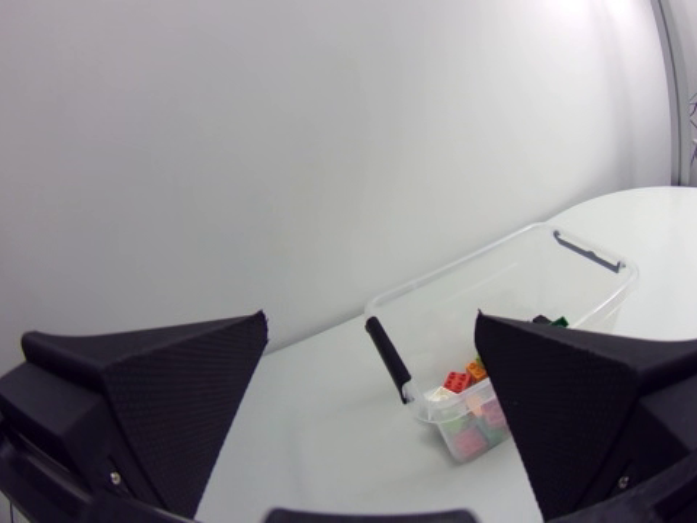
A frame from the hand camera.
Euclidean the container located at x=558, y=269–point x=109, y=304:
0.793 m
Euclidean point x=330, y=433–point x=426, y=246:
0.416 m
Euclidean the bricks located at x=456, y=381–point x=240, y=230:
0.431 m
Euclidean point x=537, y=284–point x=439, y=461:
0.287 m
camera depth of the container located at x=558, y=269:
0.393 m
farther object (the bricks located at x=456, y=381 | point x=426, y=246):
Point x=426, y=246
